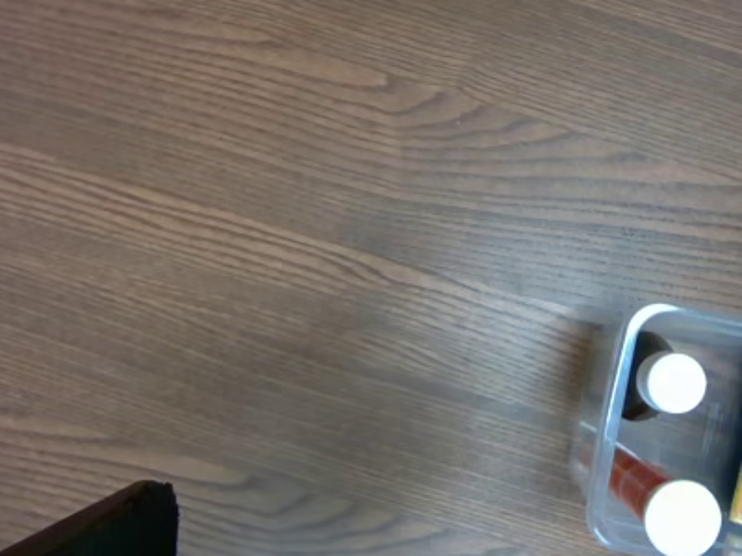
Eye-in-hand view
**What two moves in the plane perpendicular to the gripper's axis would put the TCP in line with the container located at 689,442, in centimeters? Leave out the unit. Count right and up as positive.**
(+15.5, -19.3)

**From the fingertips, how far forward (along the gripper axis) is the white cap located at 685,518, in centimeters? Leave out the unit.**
12.6

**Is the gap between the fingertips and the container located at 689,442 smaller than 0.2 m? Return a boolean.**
False

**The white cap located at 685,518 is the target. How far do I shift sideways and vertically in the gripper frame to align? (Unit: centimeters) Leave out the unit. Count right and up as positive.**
(+9.9, -13.0)

